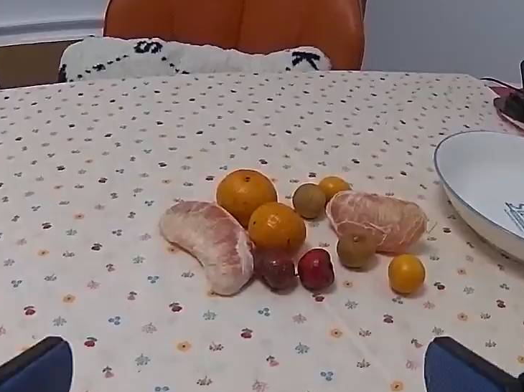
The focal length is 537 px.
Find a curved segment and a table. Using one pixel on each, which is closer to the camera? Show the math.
Curved segment: at (210, 244), depth ≈ 34.8 cm
Table: at (128, 180), depth ≈ 43.3 cm
Depths: 34.8 < 43.3
Closer: curved segment
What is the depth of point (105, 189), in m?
0.421
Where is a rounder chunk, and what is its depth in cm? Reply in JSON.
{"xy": [377, 219], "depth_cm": 37.3}
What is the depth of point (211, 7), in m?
0.961
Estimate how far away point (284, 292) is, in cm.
33.6
